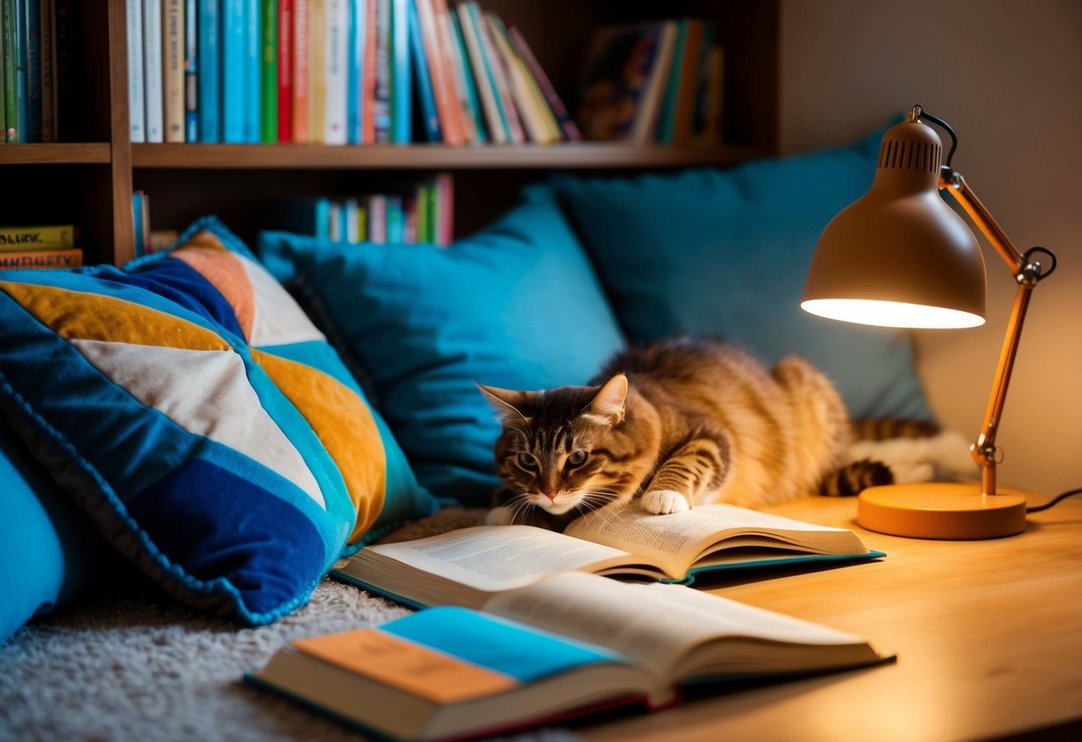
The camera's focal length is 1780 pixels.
(1) Compute the depth of the open book @ (593, 553) in camera coordinates.
Options: 0.7m | 1.3m | 0.4m | 0.2m
Solution: 1.3m
(2) Which one is more distant from the lens: the desk lamp @ (924, 291) or the wooden shelf @ (442, 156)?
Options: the desk lamp | the wooden shelf
Solution: the wooden shelf
(3) Would you mind estimating how wide the desk lamp @ (924, 291) is?
Options: 0.4m | 0.2m
Solution: 0.2m
(4) Which of these two is the bigger thing: the wooden shelf @ (442, 156), the open book @ (593, 553)?
Options: the wooden shelf | the open book
Solution: the wooden shelf
